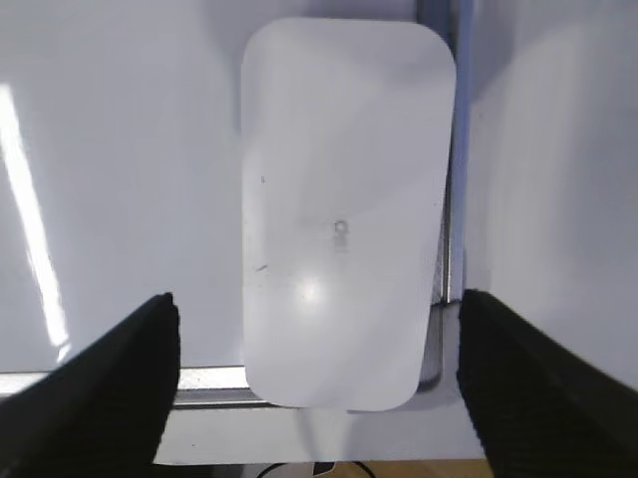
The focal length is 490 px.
Check whether the distance from the camera to the point at (266, 21) is below 40 cm.
1. Yes 2. No

1

How far would I have to move to get from the point at (277, 226) to the point at (562, 53) in a straight line?
1. 21.3 cm 2. 11.6 cm 3. 39.2 cm

2

Guess how far the point at (86, 290) is from the lens.
1. 41.4 cm 2. 20.0 cm 3. 9.6 cm

2

Figure out whether the point at (406, 259) or the point at (59, 236) is nearer the camera.
1. the point at (59, 236) 2. the point at (406, 259)

2

Find the depth of the point at (618, 361).
1. 21.4 cm 2. 34.7 cm 3. 13.2 cm 4. 56.1 cm

1

does the point at (277, 226) exceed 40 cm in distance from the camera
1. No 2. Yes

1

